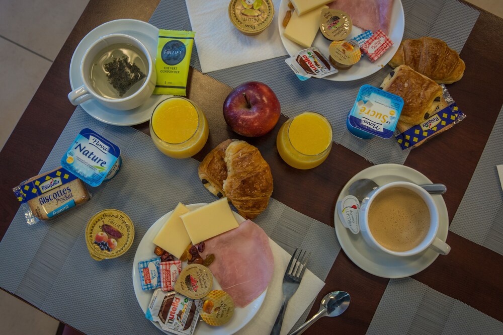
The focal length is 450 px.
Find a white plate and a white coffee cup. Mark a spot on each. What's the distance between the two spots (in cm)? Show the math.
White plate: pixel (381, 257), depth ≈ 60.5 cm
White coffee cup: pixel (429, 235), depth ≈ 54.7 cm
Gap across the image ≈ 5.8 cm
Depth gap = 60.5 − 54.7 = 5.8 cm
Straight-line distance = √(gap across the image² + depth gap²) = √(5.8² + 5.8²) = 8.2 cm
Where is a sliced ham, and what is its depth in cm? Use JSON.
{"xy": [241, 262], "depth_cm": 60.7}
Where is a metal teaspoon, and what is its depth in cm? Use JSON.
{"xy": [371, 185], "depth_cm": 60.0}
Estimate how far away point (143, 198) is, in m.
0.629
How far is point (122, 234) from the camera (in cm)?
59.8
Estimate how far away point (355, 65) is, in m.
0.628
